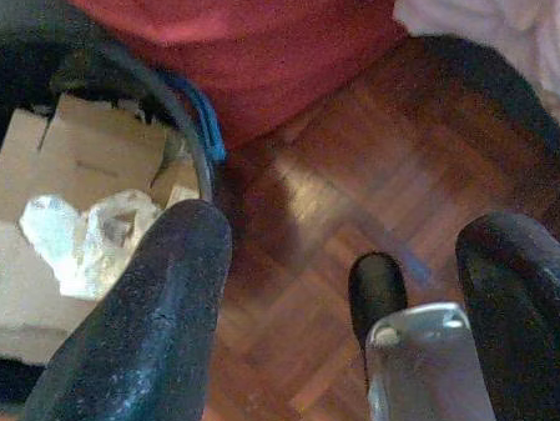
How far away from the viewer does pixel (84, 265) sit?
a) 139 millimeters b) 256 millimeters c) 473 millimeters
c
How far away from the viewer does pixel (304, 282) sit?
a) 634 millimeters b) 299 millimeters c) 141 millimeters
a
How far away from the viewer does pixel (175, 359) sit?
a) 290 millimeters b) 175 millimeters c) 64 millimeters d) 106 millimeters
c
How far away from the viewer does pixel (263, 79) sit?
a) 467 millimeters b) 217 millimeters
a
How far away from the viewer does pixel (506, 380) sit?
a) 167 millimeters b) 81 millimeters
b
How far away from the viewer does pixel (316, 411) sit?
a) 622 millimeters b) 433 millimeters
a
